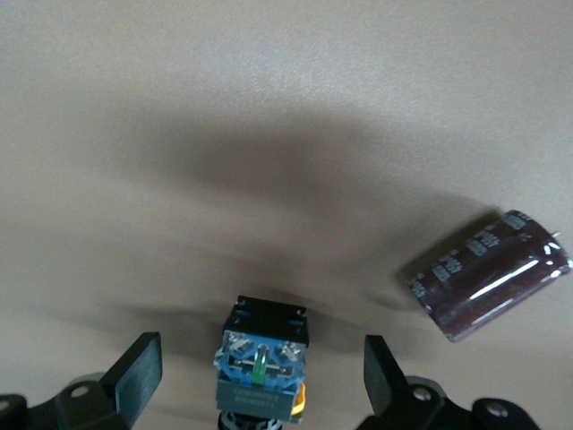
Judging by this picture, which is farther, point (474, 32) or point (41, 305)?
point (41, 305)

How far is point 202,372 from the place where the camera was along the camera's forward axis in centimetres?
16.8

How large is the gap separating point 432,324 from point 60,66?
19.0cm

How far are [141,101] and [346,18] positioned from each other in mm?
85

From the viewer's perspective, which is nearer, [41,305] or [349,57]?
[349,57]

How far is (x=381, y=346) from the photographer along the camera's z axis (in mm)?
135

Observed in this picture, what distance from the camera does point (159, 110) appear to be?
0.137 meters

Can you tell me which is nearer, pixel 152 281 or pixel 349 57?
pixel 349 57

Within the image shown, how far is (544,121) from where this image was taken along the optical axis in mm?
132

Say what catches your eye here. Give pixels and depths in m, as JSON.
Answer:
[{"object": "dark cylinder", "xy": [490, 274], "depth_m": 0.127}]

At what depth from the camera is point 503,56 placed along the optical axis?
0.127 m

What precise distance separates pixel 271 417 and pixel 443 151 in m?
0.128

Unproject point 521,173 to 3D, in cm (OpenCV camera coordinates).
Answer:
(9.3, -1.7, 13.8)

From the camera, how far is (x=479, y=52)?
12.7cm

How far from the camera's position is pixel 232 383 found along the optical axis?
13.8cm

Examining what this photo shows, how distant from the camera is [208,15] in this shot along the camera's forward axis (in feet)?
0.420

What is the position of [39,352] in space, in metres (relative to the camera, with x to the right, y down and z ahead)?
(-0.123, 0.067, 0.169)

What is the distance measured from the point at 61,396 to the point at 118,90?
109 millimetres
